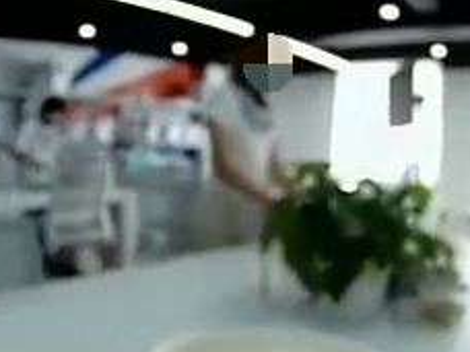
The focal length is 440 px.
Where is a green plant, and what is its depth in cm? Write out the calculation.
Pixel: (337, 235)
Opposite edges: (350, 287), (372, 182)
Span in pixels = sqrt((372 - 350)^2 + (287 - 182)^2) = 107 px
Physical span ≈ 20.3 cm
Depth = focal length * physical span / span in pixels = 440 * 20.3 / 107 = 83.5 cm
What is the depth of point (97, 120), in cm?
486.4
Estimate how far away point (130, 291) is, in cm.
97.3
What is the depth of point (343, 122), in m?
5.798
